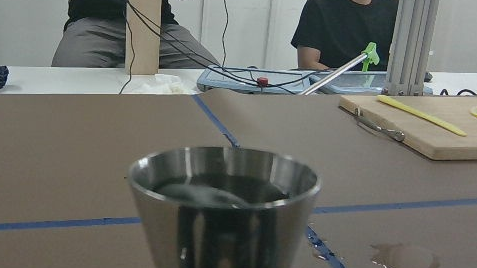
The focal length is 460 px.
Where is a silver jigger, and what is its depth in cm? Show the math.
Location: (225, 211)
Edges: (147, 238), (300, 238)
Size in the image = 300 - 147 = 153 px
Actual size ≈ 4.4 cm
Distance from the camera = focal length × actual size / size in the image = 460 × 4.4 / 153 = 13.2 cm
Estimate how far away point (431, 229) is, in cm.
40.7
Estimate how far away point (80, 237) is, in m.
0.366
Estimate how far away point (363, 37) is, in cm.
196.1
